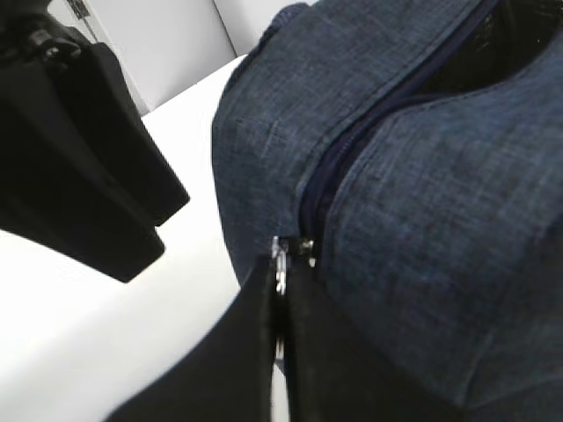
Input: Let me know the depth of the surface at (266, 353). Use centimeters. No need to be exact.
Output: 7 cm
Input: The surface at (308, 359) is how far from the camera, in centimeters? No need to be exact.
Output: 7 cm
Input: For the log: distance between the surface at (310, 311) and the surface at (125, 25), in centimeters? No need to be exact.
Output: 73 cm
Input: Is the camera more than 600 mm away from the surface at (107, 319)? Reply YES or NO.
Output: NO
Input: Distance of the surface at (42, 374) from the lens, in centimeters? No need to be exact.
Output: 36 cm
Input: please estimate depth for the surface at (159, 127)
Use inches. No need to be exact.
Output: 26 in
